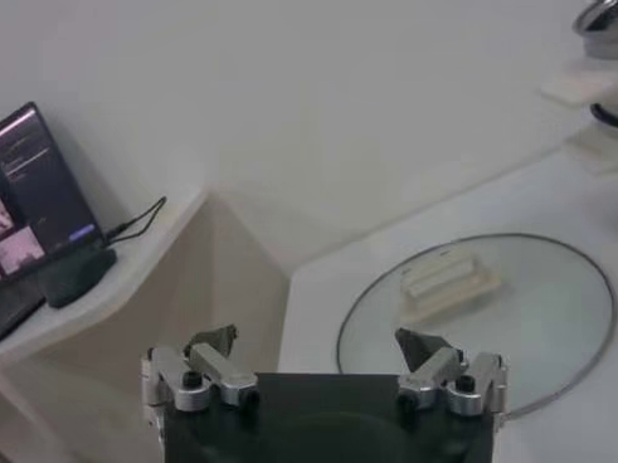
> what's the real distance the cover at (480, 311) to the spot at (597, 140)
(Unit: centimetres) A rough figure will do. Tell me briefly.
Approximately 19 cm.
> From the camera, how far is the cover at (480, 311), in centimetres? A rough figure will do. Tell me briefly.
Close to 43 cm.
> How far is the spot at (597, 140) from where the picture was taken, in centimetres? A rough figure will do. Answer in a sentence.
Its depth is about 35 cm.
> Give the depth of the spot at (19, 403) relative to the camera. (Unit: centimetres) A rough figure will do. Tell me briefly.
92 cm or so.
